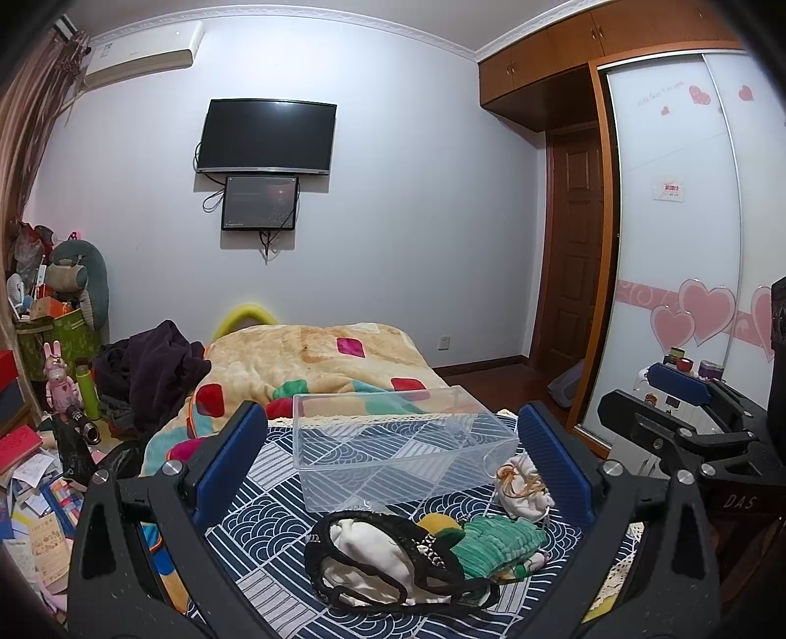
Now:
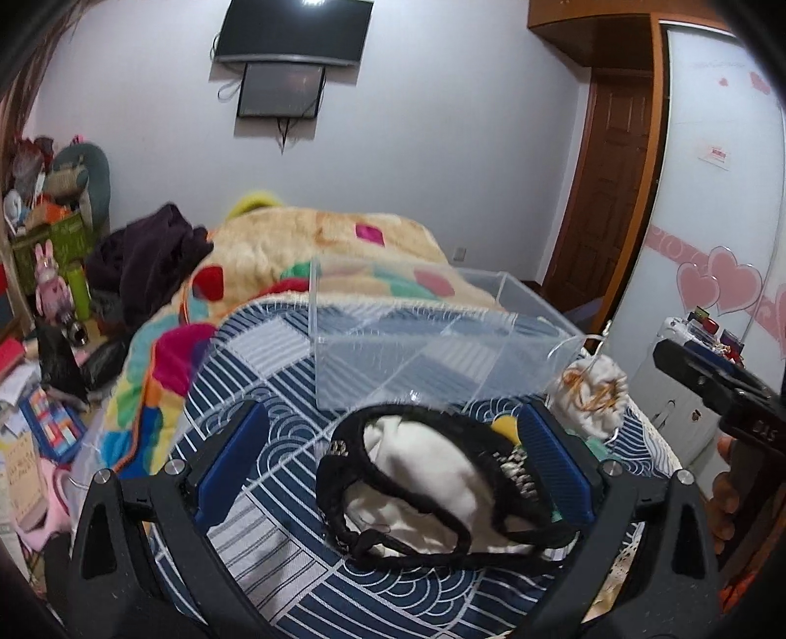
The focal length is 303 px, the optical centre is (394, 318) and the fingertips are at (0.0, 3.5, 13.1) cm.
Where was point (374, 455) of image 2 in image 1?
[337, 542]
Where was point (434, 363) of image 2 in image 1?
[398, 471]
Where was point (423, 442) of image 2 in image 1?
[368, 533]
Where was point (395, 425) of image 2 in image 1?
[349, 524]
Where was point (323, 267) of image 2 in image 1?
[310, 387]
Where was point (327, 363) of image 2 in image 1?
[311, 479]
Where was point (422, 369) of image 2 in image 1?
[388, 477]
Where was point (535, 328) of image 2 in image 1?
[493, 426]
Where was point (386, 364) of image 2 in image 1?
[359, 476]
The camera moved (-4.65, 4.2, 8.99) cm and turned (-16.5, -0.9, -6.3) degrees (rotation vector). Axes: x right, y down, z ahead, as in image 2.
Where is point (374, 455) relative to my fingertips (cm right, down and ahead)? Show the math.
In image 1: (337, 542)
Lens distortion: too large to triangulate
Depth ~ 13.4 cm
Right of the camera ~ -0.9 cm
Down from the camera ~ 6.6 cm
Offset = (right, down, depth) - fingertips = (-0.9, 6.6, 13.4) - (0.0, 3.5, 13.1) = (-0.9, 3.1, 0.3) cm
Would the fingertips close on that exact spot? no
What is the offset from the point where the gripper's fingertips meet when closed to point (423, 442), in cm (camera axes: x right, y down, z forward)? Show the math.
In image 1: (368, 533)
Lens distortion: too large to triangulate
Depth ~ 13.8 cm
Right of the camera ~ 1.4 cm
Down from the camera ~ 6.0 cm
Offset = (right, down, depth) - fingertips = (1.4, 6.0, 13.8) - (0.0, 3.5, 13.1) = (1.4, 2.5, 0.7) cm
Would the fingertips close on that exact spot? no
